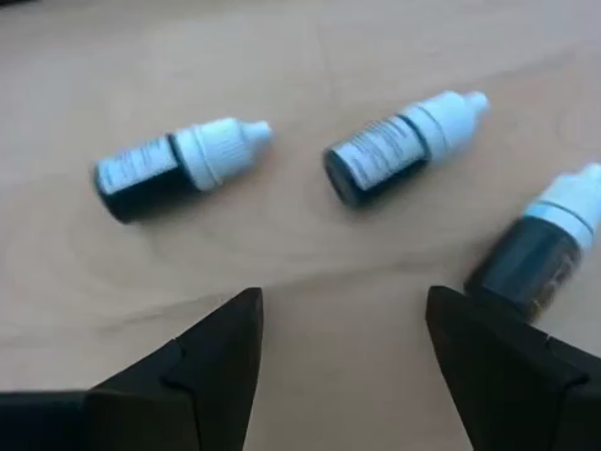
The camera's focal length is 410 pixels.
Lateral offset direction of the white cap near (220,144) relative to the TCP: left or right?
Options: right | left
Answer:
left
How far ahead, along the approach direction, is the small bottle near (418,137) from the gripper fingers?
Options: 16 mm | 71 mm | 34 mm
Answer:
16 mm
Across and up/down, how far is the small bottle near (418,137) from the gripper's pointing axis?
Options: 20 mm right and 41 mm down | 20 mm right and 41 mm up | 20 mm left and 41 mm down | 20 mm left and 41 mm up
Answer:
20 mm right and 41 mm up
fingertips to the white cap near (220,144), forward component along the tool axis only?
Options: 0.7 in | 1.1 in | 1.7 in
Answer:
0.7 in
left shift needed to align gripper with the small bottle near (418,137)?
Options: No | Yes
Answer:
No
